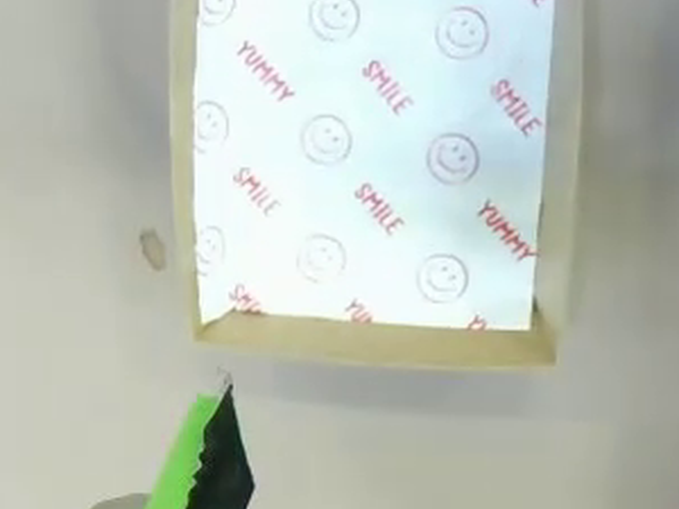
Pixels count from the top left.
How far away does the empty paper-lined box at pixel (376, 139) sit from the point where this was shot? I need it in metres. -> about 0.285 metres
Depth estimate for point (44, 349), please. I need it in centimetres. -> about 35.0 centimetres
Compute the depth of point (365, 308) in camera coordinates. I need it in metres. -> about 0.305 metres
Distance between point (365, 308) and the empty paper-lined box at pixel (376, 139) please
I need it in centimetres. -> about 6.4 centimetres
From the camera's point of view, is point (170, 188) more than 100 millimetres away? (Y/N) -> Y
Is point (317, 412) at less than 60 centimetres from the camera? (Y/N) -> Y
